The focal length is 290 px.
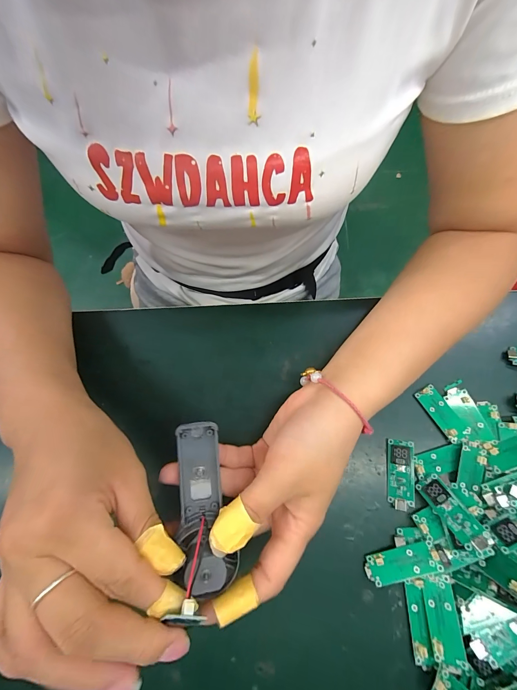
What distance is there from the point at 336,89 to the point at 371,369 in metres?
0.160

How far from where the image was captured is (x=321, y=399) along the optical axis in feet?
0.619

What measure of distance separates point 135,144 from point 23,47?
0.056 metres

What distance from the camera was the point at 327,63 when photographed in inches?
5.70

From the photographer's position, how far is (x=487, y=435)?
0.238 meters

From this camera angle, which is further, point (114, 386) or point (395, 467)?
point (114, 386)

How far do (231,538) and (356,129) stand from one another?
237 mm

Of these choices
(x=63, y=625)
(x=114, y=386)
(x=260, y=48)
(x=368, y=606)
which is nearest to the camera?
(x=63, y=625)

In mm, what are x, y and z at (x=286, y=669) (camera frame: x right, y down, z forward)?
(19, 221, 200)

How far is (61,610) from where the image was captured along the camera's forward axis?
114 mm

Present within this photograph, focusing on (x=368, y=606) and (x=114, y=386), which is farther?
(x=114, y=386)

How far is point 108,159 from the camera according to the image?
6.90 inches

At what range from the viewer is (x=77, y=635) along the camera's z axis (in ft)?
0.367

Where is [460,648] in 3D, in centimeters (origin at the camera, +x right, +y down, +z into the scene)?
(12.9, 19.3, 18.7)

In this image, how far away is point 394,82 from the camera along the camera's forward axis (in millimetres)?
159

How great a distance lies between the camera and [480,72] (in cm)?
15.9

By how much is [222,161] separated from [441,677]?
13.75 inches

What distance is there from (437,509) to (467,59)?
0.282 metres

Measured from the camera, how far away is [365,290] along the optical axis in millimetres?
1166

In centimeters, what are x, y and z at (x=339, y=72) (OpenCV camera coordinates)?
(4.1, -13.7, 14.7)

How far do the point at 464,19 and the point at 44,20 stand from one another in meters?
0.196

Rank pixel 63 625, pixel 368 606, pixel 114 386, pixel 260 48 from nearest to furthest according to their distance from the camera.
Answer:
pixel 63 625 → pixel 260 48 → pixel 368 606 → pixel 114 386

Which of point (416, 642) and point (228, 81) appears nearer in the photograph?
point (228, 81)
